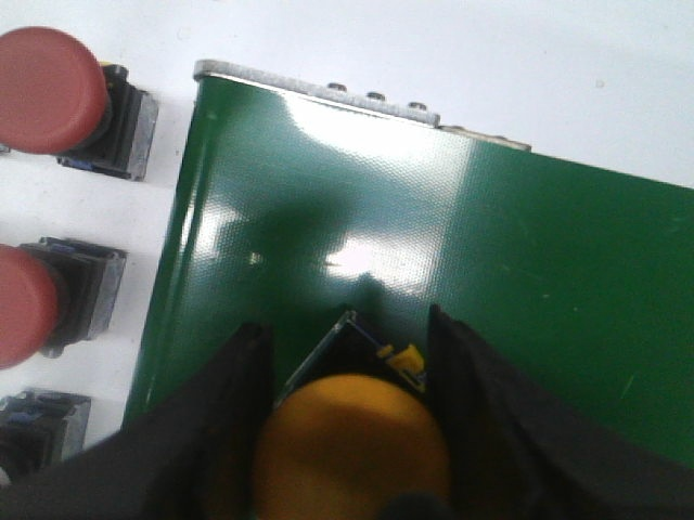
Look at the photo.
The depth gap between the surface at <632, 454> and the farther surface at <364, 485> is 3.7 cm.
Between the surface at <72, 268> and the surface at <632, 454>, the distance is 18.6 cm.
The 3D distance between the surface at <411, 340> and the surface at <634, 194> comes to 8.9 cm.
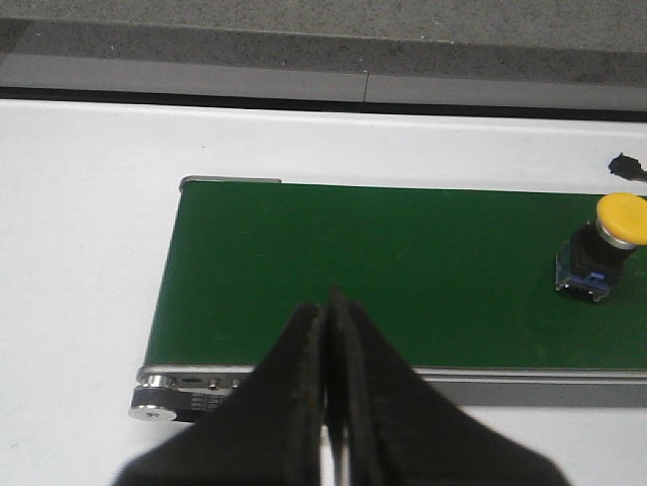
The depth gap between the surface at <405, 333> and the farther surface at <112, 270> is 9.0 cm.
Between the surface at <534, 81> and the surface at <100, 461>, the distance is 51.6 cm.
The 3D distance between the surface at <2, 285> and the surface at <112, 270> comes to 8.3 cm.
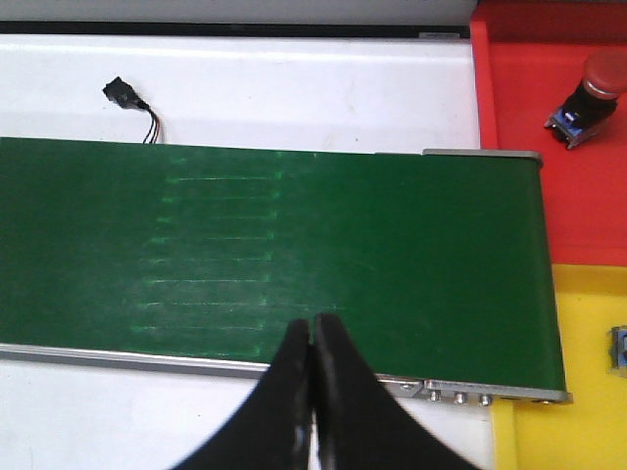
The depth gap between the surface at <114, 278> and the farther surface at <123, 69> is 15.7 cm.
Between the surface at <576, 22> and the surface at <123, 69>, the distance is 41.2 cm.
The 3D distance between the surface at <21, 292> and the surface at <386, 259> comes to 23.2 cm.
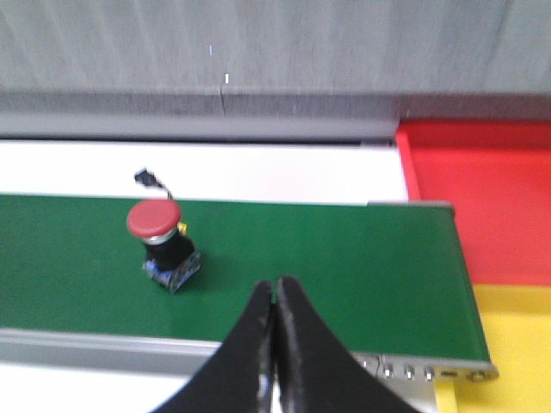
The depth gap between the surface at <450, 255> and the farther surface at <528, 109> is 12.8 cm.
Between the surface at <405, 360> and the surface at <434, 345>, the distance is 2.6 cm.
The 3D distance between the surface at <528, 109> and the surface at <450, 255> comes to 24.0 cm.
